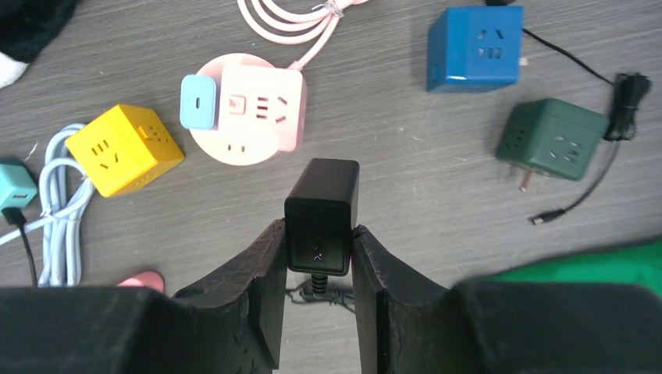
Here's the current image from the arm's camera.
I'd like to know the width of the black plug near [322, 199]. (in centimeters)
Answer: It measures about 2.7 centimeters.
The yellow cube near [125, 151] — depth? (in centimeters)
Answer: About 28.2 centimeters from the camera.
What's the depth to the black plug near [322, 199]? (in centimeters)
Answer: Depth: 12.4 centimeters.
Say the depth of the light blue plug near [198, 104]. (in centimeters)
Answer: 26.4 centimeters.
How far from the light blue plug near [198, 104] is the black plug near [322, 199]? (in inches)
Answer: It comes to 7.3 inches.
